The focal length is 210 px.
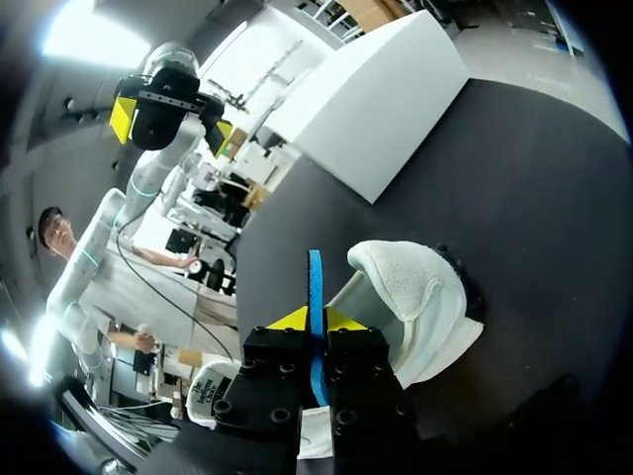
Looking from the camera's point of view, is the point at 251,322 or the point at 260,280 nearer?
the point at 251,322

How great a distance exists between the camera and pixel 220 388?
0.336 feet

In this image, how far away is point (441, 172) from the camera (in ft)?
0.70

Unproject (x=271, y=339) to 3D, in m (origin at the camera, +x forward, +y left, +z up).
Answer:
(0.076, 0.019, -0.043)

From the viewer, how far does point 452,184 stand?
0.648 feet

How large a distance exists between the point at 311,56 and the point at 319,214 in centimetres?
426.0

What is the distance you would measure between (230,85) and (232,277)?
145.47 inches

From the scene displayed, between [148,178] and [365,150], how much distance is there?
487mm

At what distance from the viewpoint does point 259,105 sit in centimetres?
321.8

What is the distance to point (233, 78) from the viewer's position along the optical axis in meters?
3.06

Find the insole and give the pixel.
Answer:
[314,283]

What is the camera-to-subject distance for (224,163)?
3871 millimetres

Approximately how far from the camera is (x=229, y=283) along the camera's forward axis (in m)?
2.28

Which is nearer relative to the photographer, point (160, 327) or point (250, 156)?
point (160, 327)

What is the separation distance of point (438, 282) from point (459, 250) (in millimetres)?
102

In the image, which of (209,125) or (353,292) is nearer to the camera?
(353,292)

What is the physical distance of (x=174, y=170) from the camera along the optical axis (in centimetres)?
136.7

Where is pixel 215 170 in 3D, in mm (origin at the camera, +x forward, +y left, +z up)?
(3881, 2155, 1314)
